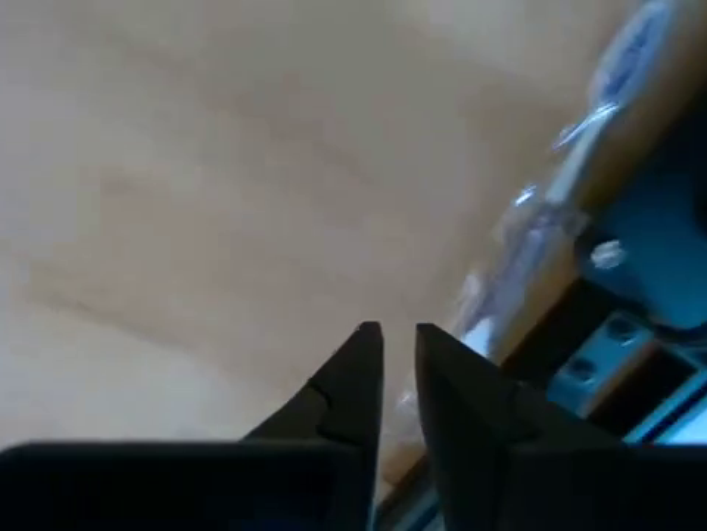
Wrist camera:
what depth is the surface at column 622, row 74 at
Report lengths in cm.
15.2
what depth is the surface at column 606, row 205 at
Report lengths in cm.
15.5
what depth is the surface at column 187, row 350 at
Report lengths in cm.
20.5
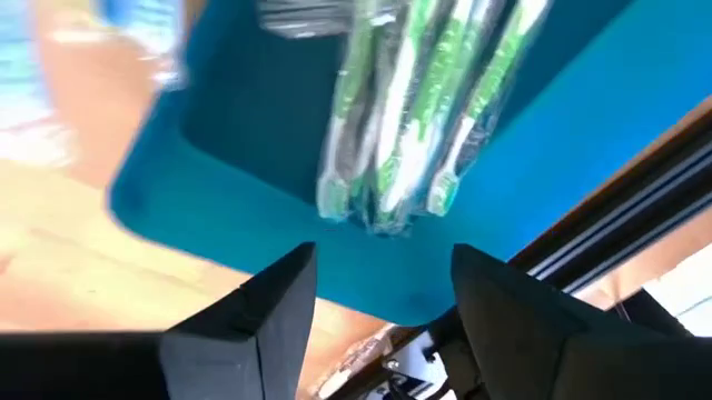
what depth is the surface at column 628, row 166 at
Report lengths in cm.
27.3
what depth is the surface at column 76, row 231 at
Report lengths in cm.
22.0
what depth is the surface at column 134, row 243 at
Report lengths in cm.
23.3
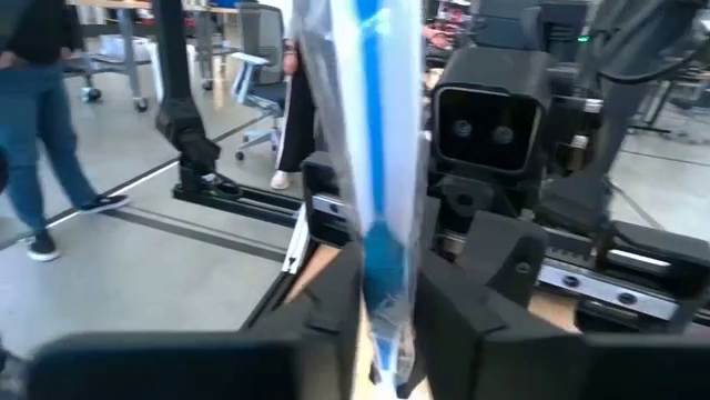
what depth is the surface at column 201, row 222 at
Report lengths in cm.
206.4
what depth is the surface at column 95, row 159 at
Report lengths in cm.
263.8
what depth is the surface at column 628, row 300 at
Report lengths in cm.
15.6
